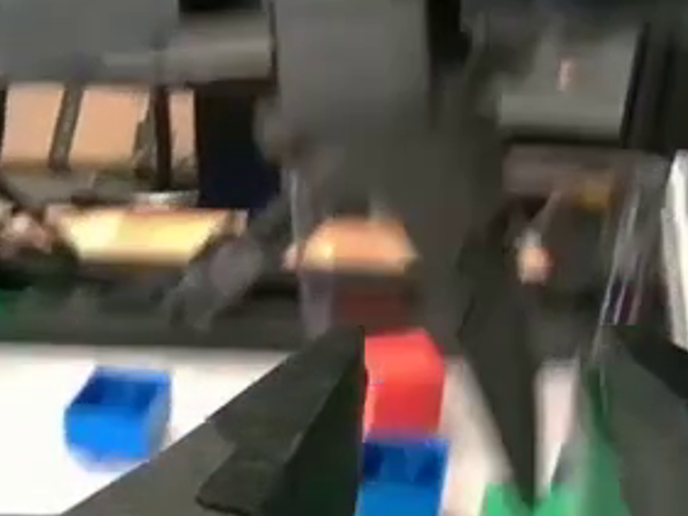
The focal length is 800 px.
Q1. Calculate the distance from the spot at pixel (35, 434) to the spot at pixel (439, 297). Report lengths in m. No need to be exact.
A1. 0.25 m

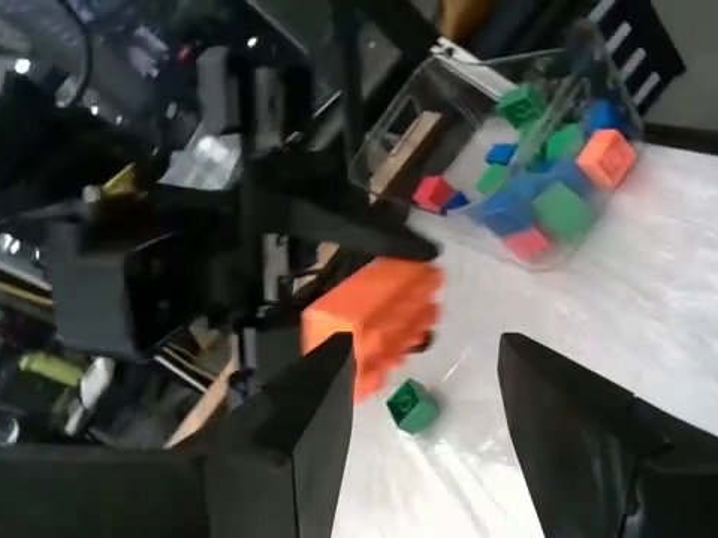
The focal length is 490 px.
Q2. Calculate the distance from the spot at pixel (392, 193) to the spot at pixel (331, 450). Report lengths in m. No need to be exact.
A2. 0.57 m

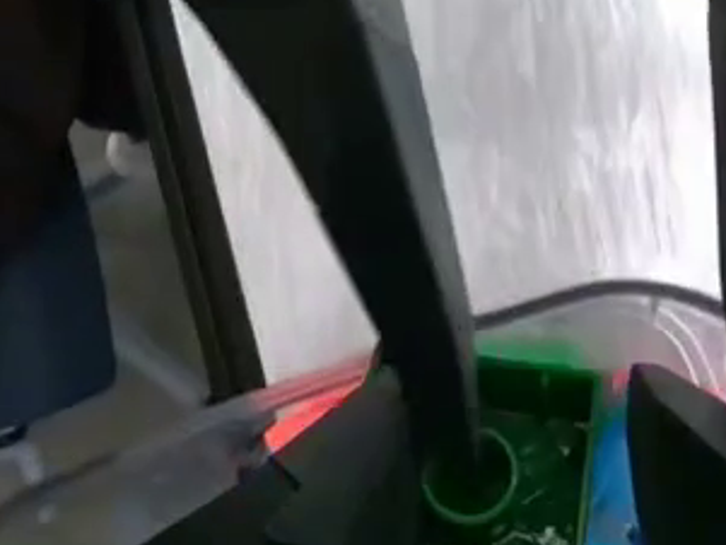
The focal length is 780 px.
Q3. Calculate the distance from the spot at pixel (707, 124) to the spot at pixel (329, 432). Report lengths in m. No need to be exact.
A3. 0.17 m

